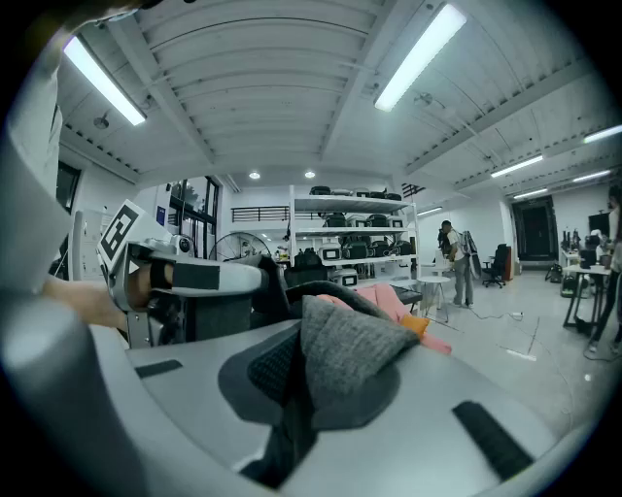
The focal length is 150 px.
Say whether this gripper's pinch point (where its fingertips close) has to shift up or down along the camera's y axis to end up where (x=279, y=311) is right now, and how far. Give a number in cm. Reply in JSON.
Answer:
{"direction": "down", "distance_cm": 2.4}

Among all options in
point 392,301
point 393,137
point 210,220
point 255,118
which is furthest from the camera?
point 210,220

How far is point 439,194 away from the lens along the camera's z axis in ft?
13.116

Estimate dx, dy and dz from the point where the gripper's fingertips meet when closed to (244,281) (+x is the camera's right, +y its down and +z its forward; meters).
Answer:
(-0.053, -0.024, 0.013)

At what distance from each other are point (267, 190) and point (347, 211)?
22.282 feet

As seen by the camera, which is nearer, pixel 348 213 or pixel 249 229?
pixel 348 213

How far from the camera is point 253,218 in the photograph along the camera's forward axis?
315.87 inches

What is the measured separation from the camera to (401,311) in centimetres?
95.0

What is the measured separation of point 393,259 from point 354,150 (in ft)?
6.667

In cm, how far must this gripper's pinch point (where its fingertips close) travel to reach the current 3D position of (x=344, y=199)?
200.2

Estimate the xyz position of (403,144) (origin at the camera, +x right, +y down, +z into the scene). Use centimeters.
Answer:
(160.0, -183.8, 202.8)

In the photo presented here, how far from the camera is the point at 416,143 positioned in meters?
1.933

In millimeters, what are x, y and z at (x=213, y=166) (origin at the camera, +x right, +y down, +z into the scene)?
(-1798, -1464, 2135)

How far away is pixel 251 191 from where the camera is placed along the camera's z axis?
7.822 metres

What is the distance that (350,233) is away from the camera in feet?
7.471

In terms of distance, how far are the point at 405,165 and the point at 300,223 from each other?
18.011 feet

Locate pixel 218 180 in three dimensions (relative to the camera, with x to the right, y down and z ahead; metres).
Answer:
(-4.548, -3.242, 5.923)

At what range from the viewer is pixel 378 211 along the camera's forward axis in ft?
8.532

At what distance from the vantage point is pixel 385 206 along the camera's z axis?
7.364ft

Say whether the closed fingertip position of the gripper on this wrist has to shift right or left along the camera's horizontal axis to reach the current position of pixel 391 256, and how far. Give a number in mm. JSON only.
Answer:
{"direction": "right", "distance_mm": 1176}

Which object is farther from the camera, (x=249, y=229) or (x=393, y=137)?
(x=249, y=229)

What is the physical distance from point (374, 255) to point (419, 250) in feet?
2.643

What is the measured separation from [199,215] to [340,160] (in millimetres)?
5702

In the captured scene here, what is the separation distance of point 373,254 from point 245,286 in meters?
2.251

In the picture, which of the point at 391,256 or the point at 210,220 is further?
the point at 210,220

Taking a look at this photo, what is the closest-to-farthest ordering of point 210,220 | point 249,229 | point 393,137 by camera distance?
point 393,137, point 210,220, point 249,229

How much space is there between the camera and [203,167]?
2.116 m
